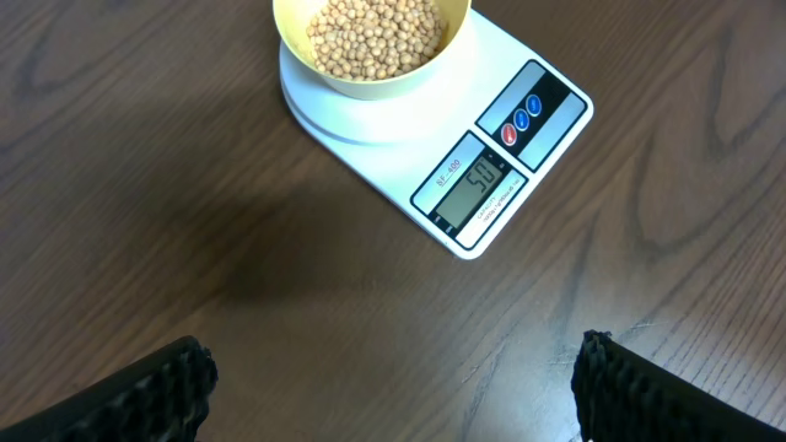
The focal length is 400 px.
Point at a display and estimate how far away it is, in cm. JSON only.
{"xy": [479, 182], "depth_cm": 27.7}
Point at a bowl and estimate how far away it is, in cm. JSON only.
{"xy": [413, 79], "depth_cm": 23.4}
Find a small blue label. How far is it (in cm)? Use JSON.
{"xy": [533, 100], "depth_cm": 28.5}
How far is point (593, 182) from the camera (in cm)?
29.1
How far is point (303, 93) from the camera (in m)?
0.275
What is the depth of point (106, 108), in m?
0.324
